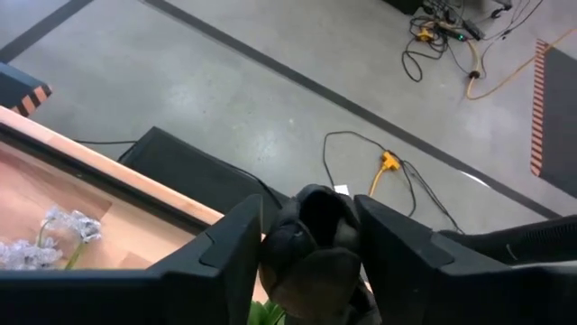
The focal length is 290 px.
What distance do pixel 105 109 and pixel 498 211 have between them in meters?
2.130

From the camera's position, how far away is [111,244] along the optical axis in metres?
0.377

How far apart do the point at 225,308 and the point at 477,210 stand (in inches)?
75.90

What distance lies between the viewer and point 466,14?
239.5 centimetres

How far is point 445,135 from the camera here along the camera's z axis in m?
1.798

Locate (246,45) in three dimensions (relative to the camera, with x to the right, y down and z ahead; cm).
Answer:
(-23.3, -65.6, 168.1)

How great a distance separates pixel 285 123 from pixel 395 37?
1140mm

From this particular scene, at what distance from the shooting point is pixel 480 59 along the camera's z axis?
2204 mm

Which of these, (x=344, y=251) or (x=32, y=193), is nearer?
(x=344, y=251)

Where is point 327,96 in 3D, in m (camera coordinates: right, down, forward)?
(0.233, -0.366, 1.685)

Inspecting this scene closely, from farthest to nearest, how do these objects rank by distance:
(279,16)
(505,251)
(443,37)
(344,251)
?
(443,37) → (279,16) → (505,251) → (344,251)

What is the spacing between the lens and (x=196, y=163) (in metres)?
0.798

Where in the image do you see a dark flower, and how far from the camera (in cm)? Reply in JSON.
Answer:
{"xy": [315, 225], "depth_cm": 10.1}

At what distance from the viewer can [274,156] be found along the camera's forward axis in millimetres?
1445

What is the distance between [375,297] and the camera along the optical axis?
9.1 cm

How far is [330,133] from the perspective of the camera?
5.203 feet

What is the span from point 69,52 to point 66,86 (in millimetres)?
192

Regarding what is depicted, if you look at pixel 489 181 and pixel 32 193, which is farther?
pixel 489 181
